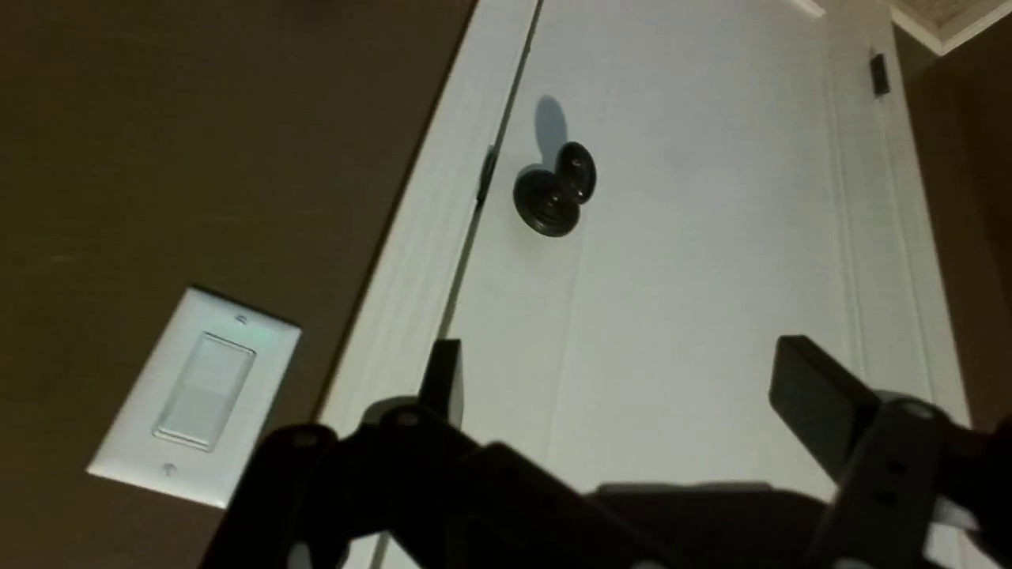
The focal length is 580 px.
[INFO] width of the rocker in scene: 36mm
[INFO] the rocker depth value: 353mm
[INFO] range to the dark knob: 526mm
